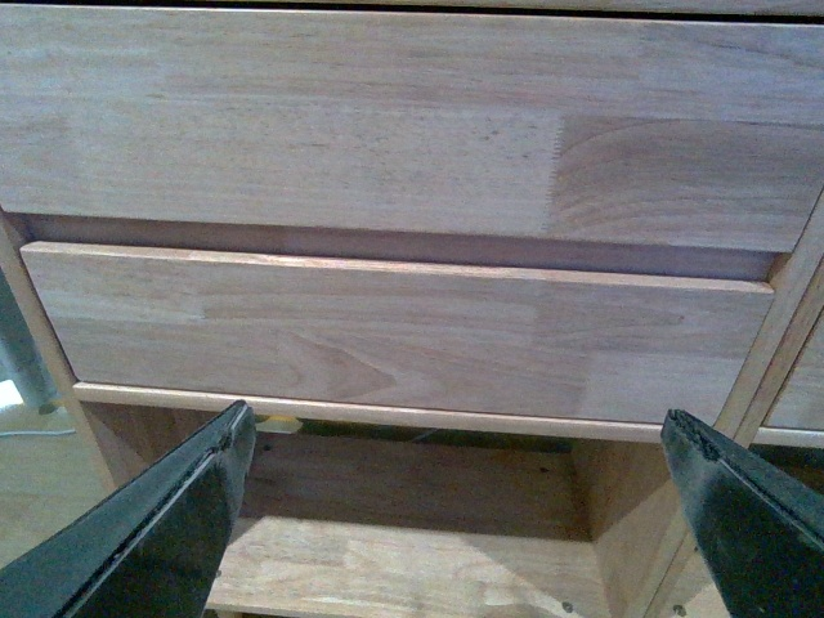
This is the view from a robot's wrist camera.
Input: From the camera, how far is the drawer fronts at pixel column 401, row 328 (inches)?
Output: 15.4 in.
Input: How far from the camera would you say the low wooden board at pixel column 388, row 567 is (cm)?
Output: 68.4 cm.
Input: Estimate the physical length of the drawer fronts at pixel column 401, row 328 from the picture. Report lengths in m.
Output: 0.543 m.
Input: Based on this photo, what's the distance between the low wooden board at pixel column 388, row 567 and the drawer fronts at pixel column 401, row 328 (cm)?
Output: 43.9 cm.
